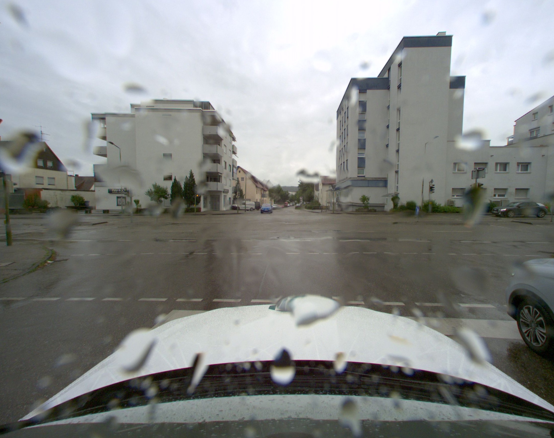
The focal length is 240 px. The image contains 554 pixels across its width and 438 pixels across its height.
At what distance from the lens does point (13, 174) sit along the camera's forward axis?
118 ft

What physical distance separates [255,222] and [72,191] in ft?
125

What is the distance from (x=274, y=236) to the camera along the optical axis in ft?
45.6

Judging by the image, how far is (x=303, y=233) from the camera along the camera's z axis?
14.9 metres

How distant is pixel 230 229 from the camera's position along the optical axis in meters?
17.4

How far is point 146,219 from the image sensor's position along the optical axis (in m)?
25.9

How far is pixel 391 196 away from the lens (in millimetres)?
33771

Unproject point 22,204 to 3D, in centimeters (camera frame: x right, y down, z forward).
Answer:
(-3342, -189, 3329)

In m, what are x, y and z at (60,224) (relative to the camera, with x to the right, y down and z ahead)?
(-18.06, 0.40, 21.12)

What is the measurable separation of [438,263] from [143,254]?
10.0 metres

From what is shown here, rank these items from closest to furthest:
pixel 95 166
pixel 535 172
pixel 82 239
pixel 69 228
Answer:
pixel 82 239 → pixel 69 228 → pixel 535 172 → pixel 95 166

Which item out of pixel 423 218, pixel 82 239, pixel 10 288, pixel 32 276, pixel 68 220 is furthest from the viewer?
pixel 68 220

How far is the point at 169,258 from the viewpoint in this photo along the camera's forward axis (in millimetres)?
8529

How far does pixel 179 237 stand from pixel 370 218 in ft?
56.9

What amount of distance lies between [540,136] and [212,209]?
47149 millimetres

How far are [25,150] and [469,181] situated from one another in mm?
39676

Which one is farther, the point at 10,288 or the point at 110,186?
the point at 110,186

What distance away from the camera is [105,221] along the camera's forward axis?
23972mm

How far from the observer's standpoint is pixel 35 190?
1386 inches

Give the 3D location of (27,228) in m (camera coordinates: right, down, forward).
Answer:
(-19.32, 0.67, 19.65)

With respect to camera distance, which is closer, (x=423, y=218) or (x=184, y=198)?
(x=423, y=218)

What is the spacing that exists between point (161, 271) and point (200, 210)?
29.9 meters

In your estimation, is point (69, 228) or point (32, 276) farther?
point (69, 228)
